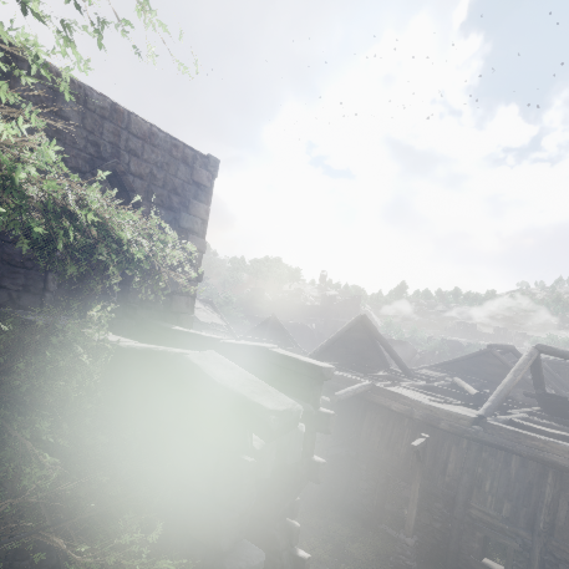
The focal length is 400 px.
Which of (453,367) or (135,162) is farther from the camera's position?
(453,367)

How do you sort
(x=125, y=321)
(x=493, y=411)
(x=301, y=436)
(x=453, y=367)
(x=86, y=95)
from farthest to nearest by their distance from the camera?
(x=453, y=367)
(x=493, y=411)
(x=125, y=321)
(x=86, y=95)
(x=301, y=436)

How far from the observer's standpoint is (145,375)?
13.7 ft

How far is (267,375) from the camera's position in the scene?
23.4 feet

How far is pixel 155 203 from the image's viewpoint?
9414 millimetres

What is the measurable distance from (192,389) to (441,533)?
49.6ft

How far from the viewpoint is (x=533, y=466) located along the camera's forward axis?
1322 centimetres

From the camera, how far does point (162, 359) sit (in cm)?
401

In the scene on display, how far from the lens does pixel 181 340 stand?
840 cm

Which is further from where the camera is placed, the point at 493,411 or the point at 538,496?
the point at 493,411

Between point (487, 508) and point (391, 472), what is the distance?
3658mm

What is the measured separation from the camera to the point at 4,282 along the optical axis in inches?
268

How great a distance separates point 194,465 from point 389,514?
17338 mm

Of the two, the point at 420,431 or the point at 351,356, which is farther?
the point at 351,356

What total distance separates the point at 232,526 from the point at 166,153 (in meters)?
8.48

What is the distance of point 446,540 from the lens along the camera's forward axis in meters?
14.3

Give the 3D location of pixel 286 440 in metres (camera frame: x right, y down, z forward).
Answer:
(0.02, 1.89, 4.65)

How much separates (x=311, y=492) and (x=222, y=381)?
14900 millimetres

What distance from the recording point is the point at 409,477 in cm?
1576

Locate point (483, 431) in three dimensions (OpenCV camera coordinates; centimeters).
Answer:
(715, 538, 1449)

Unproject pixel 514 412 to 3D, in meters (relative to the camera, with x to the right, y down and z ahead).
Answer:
(10.12, 5.76, 17.90)

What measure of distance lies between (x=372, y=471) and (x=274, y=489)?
38.9 feet

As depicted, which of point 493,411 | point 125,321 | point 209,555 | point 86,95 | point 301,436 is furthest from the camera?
point 493,411
